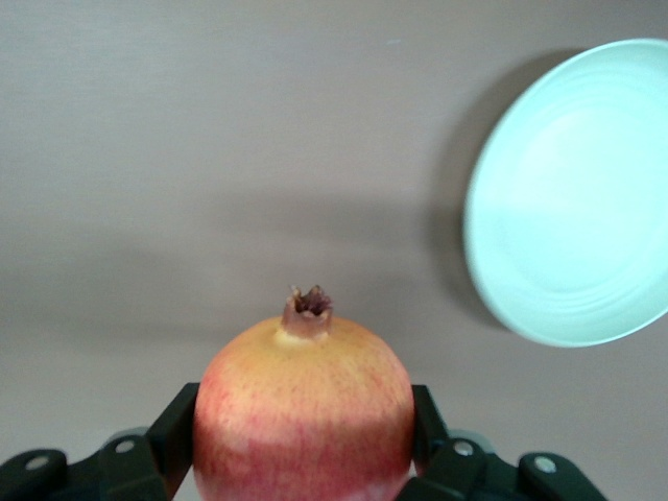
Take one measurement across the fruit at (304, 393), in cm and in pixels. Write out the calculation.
Real span ≈ 6.6 cm
Opposite edges: (198, 393), (411, 393)
Span in pixels = 411 - 198 = 213 px
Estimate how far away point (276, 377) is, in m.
0.113
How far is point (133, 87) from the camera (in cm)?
25.0
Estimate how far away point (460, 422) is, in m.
0.360
